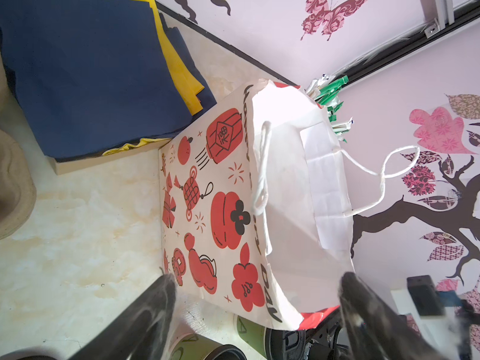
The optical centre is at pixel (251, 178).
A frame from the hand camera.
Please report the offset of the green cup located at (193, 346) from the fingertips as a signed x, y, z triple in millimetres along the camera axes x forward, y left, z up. (189, 87, -181)
